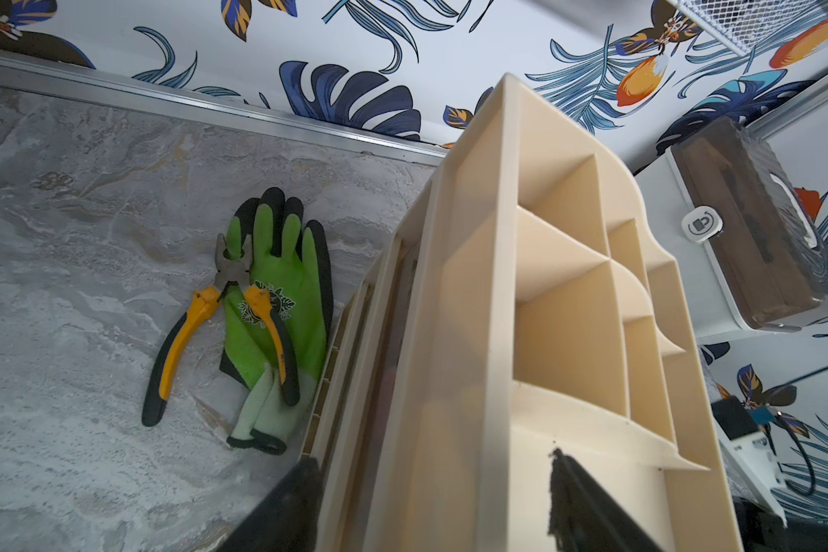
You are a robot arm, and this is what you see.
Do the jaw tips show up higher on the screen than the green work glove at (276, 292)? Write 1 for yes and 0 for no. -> 0
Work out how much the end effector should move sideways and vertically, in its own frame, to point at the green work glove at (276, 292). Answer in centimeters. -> 15.5 to the left; 6.4 down
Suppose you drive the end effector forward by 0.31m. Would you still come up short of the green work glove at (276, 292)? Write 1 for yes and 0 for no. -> 0
